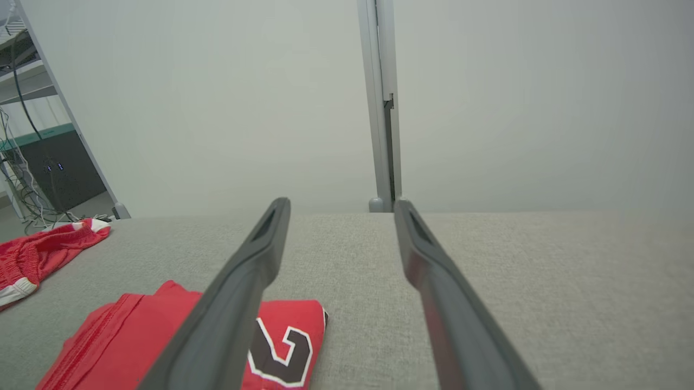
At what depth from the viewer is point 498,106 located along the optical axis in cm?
53.3

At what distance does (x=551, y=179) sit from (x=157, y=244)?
2.539 feet

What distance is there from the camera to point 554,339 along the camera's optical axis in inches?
7.45

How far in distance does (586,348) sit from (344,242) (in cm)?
24.2

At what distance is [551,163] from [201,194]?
952 millimetres

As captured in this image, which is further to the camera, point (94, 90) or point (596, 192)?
point (94, 90)

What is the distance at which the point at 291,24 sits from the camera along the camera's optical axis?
558mm

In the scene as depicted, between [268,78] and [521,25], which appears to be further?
[268,78]

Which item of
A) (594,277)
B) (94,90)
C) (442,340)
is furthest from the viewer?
(94,90)

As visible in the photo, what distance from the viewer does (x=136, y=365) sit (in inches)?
7.45

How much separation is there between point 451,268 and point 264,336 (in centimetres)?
16.4

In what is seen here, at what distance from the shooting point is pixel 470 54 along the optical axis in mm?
505

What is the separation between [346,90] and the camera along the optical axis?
593 millimetres

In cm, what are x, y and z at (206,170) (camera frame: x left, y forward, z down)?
(41.8, 79.3, -6.4)

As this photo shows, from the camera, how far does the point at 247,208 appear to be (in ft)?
2.676

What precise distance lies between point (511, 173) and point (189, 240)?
2.132ft

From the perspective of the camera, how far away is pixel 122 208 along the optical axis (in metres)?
0.971

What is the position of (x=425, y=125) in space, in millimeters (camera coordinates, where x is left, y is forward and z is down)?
(-181, 587, -149)

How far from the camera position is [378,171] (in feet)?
2.180

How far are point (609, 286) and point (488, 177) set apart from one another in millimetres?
407

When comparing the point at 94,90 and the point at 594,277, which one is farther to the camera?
the point at 94,90

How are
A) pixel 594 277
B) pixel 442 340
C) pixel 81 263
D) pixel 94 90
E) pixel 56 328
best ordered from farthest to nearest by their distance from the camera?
pixel 94 90
pixel 81 263
pixel 56 328
pixel 594 277
pixel 442 340

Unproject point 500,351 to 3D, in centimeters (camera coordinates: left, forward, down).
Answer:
(-3.4, 5.5, 3.5)
